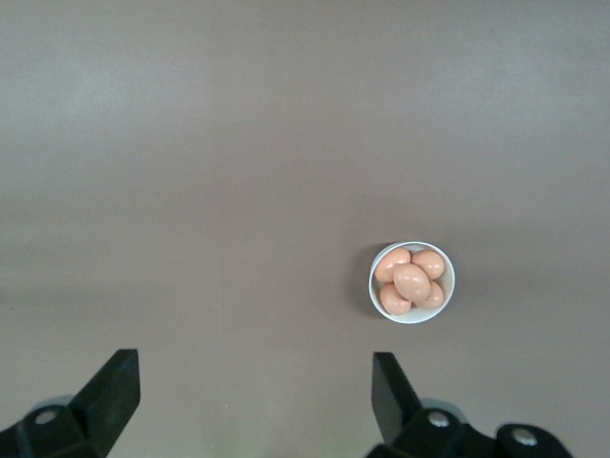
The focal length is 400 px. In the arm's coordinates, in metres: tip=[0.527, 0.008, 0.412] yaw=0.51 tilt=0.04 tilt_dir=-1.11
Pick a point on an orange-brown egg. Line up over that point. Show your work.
Orange-brown egg: pixel (393, 302)
Where the gripper would land: (275, 212)
Offset right in the image: about 0.160 m
Offset up in the image: about -0.119 m
Image right, in the arm's axes = (cos(yaw), sin(yaw)) = (cos(0.51), sin(0.51)) = (0.873, 0.488)
Image up, in the arm's axes = (-sin(yaw), cos(yaw)) = (-0.488, 0.873)
Move = offset right * image right + offset up * image up = 0.160 * (0.873, 0.488) + (-0.119) * (-0.488, 0.873) = (0.198, -0.026) m
Target = tip + move = (0.527, 0.008) + (0.198, -0.026) = (0.725, -0.018) m
Length of the move = sqrt(0.198^2 + (-0.026)^2) = 0.200 m
Lined up to begin with (within 0.02 m)? 0.200 >= 0.02, so no
